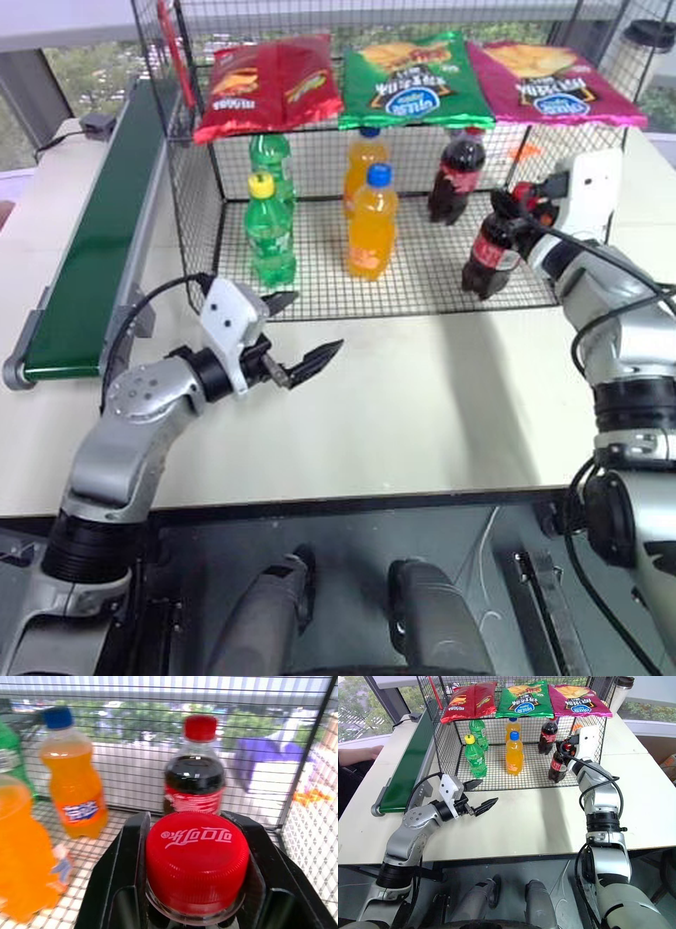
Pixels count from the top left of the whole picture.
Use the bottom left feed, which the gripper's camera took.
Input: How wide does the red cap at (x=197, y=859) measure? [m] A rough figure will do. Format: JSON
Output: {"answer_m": 0.03}
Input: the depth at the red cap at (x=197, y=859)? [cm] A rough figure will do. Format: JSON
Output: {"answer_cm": 6}
